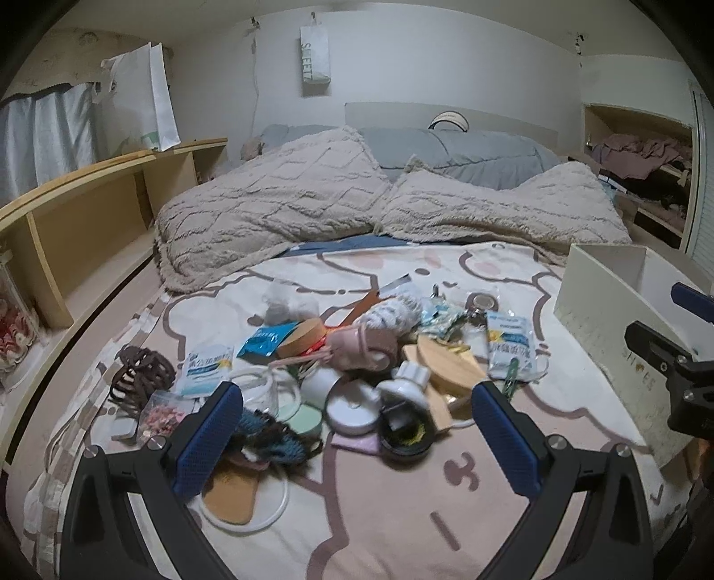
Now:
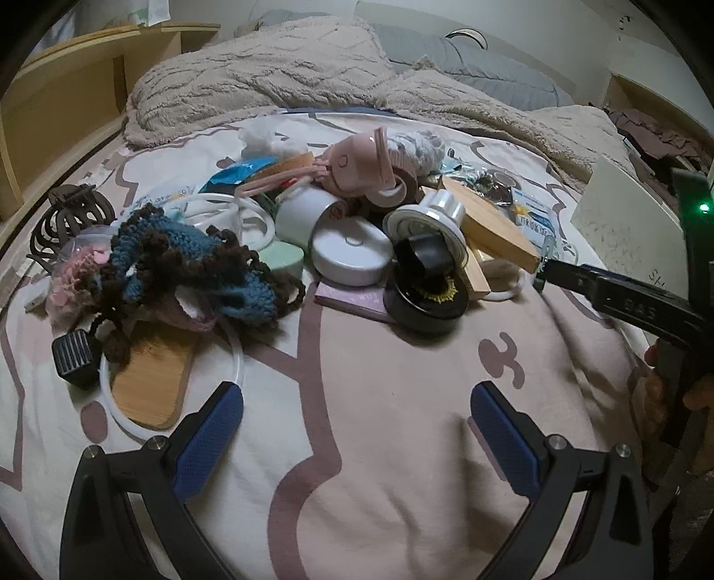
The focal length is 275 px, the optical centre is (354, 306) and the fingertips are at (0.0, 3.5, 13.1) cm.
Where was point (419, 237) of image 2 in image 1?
[391, 408]
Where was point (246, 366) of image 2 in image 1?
[290, 487]
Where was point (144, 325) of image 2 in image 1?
[221, 464]
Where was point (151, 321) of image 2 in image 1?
[225, 462]
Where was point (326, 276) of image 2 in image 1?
[337, 429]
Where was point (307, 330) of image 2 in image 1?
[327, 465]
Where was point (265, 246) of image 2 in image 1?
[295, 412]
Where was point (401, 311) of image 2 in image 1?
[386, 451]
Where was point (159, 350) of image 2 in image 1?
[234, 480]
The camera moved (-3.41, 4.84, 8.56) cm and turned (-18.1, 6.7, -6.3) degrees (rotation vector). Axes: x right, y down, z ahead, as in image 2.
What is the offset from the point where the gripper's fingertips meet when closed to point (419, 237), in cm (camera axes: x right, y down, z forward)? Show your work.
Same point in image 1: (391, 408)
Lens distortion: too large to triangulate
Depth by eye ≈ 13.3 cm
Right of the camera ≈ 3.3 cm
Down from the camera ≈ -3.5 cm
Offset = (right, down, depth) - fingertips = (3.3, -3.5, 13.3) - (0.0, 3.5, 13.1) = (3.3, -7.0, 0.2) cm
Is that point where the fingertips would close? no
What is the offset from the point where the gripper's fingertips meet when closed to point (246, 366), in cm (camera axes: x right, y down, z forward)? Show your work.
Same point in image 1: (290, 487)
Lens distortion: too large to triangulate
Depth by eye ≈ 12.4 cm
Right of the camera ≈ -5.3 cm
Down from the camera ≈ 2.9 cm
Offset = (right, down, depth) - fingertips = (-5.3, 2.9, 12.4) - (0.0, 3.5, 13.1) = (-5.3, -0.6, -0.7) cm
Is that point where the fingertips would close? no
